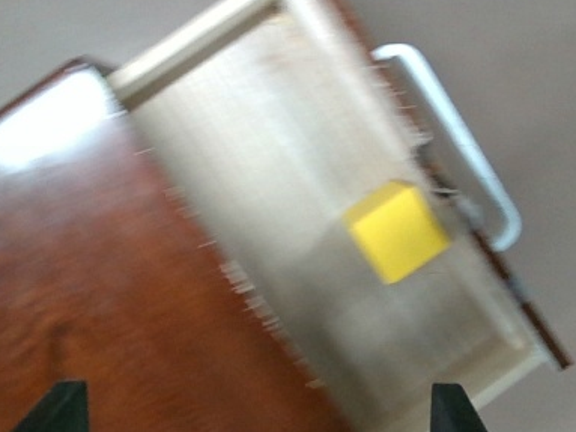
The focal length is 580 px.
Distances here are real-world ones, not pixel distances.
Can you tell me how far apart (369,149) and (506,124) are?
199 mm

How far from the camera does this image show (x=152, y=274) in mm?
334

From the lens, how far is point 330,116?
418 millimetres

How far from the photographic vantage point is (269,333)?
0.35m

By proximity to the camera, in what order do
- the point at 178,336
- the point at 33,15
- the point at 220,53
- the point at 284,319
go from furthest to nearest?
the point at 33,15 > the point at 284,319 > the point at 220,53 > the point at 178,336

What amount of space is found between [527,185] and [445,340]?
7.78 inches

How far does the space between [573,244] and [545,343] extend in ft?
0.73

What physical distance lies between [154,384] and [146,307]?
0.05 metres

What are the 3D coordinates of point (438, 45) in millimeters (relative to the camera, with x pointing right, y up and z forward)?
(140, 159, 532)

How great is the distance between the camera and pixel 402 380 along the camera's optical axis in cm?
45.8

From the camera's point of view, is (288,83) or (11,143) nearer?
(11,143)

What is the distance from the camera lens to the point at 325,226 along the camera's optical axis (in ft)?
1.42

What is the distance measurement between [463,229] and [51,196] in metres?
0.26

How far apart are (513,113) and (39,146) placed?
0.42 metres

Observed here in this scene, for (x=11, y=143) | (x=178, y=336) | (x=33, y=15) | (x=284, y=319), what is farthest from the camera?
(x=33, y=15)

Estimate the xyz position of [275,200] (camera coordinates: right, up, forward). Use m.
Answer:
(-0.009, 0.012, 0.426)

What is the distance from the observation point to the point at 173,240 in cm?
33.1

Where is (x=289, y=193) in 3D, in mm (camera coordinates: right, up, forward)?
(1, 17, 426)

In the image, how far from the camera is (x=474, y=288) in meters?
0.43

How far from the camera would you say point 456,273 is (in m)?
0.44

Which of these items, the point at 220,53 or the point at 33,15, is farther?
the point at 33,15

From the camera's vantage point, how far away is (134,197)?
0.33 metres

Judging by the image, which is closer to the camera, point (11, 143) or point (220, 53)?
point (11, 143)
